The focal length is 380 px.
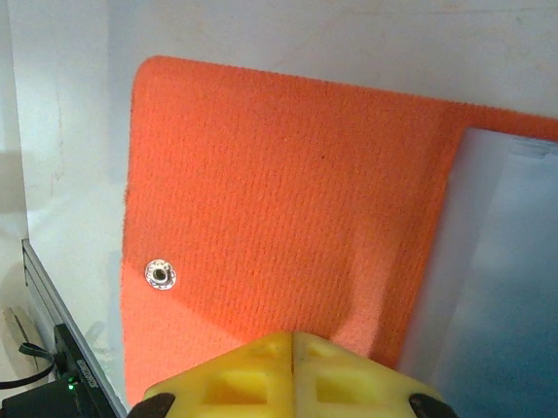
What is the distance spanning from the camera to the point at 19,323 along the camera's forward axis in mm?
534

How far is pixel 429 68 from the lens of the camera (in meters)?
0.087

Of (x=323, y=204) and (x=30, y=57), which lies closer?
(x=323, y=204)

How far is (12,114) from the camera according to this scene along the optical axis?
1.699 feet

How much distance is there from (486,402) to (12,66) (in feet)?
2.041

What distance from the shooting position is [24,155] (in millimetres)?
486

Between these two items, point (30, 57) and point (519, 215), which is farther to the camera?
point (30, 57)

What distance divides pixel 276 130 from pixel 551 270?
6.1cm

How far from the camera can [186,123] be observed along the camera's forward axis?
82 mm

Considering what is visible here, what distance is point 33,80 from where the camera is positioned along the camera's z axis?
398mm

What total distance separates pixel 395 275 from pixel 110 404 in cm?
32.8

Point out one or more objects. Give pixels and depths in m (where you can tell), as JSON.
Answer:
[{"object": "clear sleeve", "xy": [523, 293]}, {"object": "card holder", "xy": [269, 205], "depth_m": 0.084}]

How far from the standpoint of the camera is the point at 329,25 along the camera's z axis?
0.107 m

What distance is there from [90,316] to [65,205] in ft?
0.343

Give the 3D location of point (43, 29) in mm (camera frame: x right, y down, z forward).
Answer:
(-208, -159, 342)

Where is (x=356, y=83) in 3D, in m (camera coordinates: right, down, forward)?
(0.021, -0.034, 0.103)

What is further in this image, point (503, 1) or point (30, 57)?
point (30, 57)

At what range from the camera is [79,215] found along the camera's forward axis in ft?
1.068
